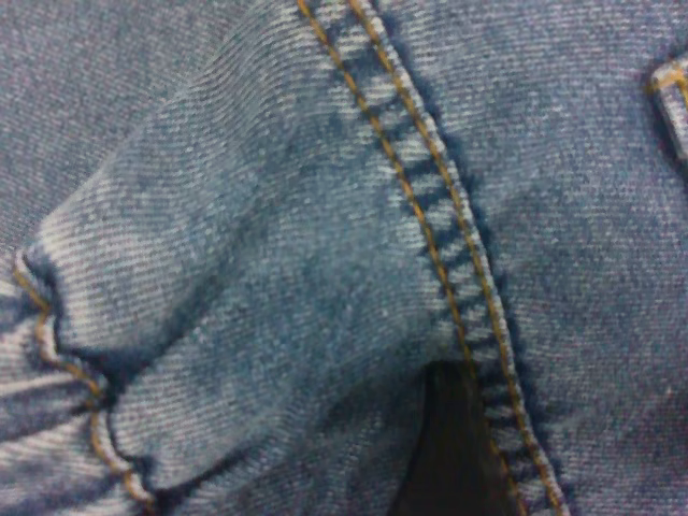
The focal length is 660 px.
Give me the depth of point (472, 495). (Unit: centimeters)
I'd say 8.3 centimeters.

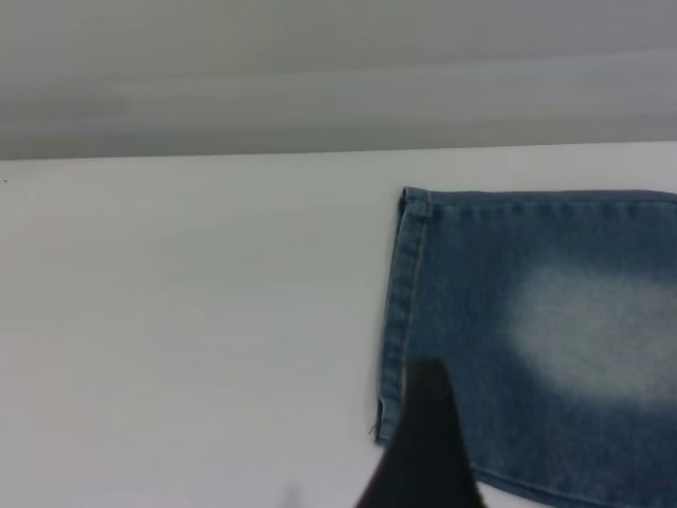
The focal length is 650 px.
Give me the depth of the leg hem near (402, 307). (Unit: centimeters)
I'd say 45.5 centimeters.

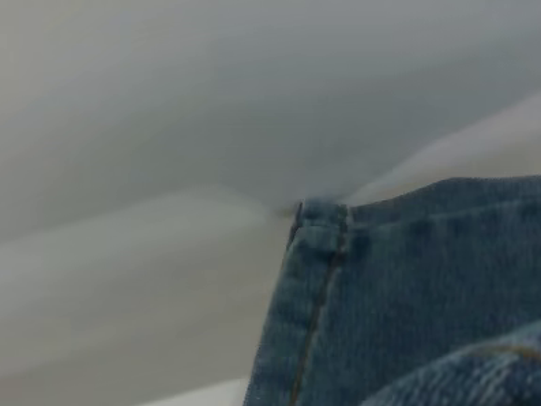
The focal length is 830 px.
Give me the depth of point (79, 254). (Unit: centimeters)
I'd say 29.2 centimeters.

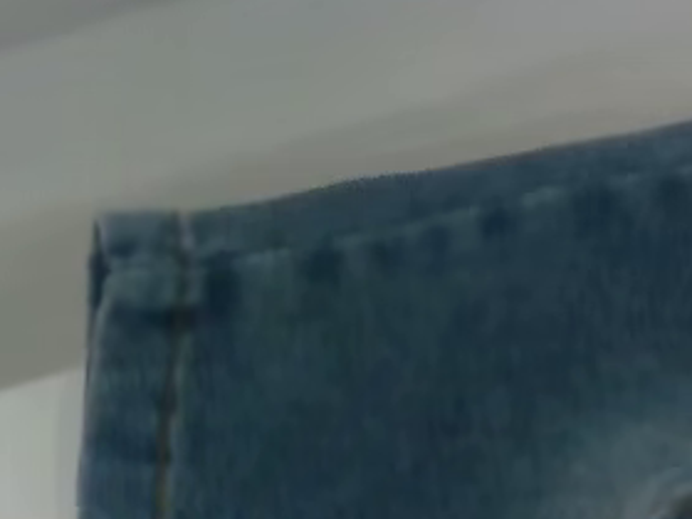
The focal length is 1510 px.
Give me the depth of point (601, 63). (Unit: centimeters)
I'd say 36.7 centimeters.

